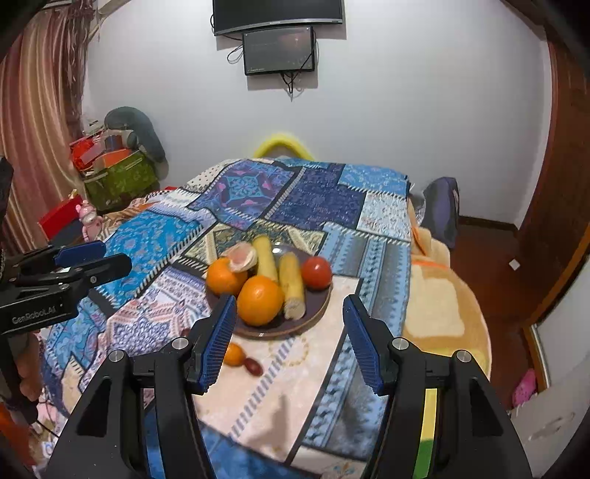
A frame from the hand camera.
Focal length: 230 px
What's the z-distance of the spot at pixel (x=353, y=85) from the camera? 101 centimetres
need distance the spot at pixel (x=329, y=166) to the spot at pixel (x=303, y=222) 25 centimetres
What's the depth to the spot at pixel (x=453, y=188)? 109 centimetres
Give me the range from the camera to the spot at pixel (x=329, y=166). 64 centimetres
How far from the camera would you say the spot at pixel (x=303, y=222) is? 51 centimetres
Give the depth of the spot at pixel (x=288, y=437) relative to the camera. 18 centimetres
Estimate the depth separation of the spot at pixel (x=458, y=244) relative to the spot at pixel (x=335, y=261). 86 centimetres
